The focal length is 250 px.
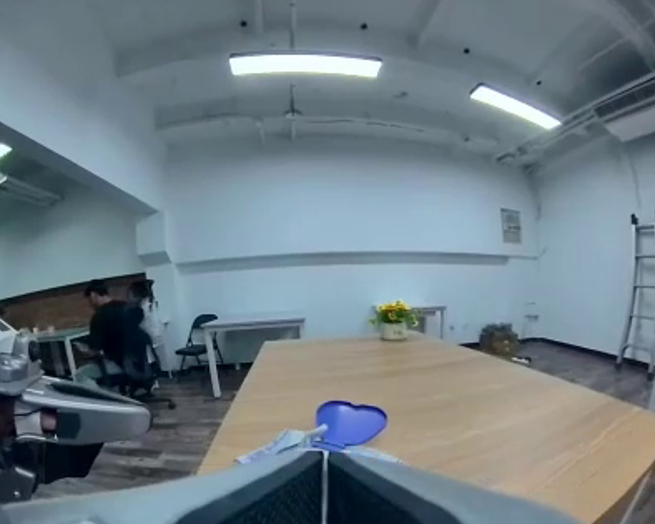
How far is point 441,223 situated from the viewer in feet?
11.137

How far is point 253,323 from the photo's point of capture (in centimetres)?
209.7

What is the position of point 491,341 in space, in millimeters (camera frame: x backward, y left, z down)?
(-3095, -2378, 1044)

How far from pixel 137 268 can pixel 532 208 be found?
19.828ft

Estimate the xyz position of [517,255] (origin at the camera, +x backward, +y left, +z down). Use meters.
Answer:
(-3.522, -3.029, -0.248)

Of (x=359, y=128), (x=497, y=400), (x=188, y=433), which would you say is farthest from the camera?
(x=359, y=128)

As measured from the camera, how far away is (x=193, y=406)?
185.9 centimetres

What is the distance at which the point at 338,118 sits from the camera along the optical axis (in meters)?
2.889

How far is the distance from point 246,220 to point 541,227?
4.535 meters

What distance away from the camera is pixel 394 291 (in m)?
3.288

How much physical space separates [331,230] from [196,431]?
259.2 centimetres

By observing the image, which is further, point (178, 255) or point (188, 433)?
point (178, 255)

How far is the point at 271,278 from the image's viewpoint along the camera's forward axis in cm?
312.0

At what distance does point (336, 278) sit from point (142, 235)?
2.483 m

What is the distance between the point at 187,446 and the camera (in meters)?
1.240

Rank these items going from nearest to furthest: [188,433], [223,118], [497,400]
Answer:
[497,400], [188,433], [223,118]

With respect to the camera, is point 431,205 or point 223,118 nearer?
point 223,118

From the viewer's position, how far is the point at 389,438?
31.1 cm

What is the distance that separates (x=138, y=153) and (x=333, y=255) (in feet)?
8.316

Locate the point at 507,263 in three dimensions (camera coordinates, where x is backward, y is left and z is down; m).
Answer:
(-3.532, -2.846, -0.099)

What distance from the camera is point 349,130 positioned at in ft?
10.712

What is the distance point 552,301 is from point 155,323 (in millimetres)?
5200

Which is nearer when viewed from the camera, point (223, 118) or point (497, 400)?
point (497, 400)
